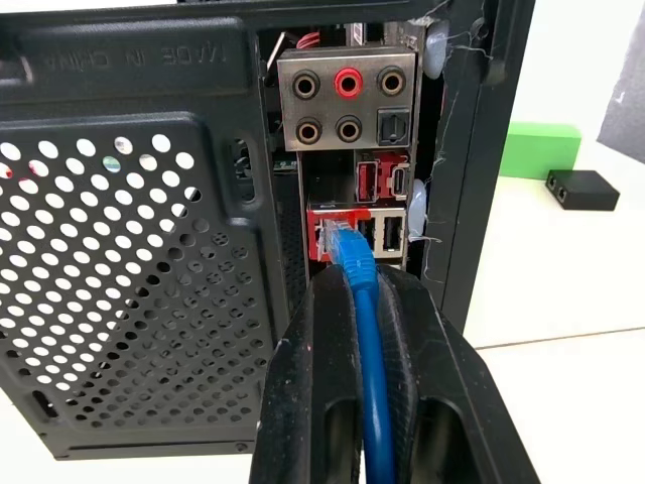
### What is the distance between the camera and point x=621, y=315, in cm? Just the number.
26.3

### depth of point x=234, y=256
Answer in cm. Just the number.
13.6

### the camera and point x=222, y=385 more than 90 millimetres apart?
yes

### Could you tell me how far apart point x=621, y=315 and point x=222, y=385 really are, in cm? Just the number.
26.3

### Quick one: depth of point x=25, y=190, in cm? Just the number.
11.9

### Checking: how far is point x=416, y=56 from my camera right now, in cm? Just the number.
10.9

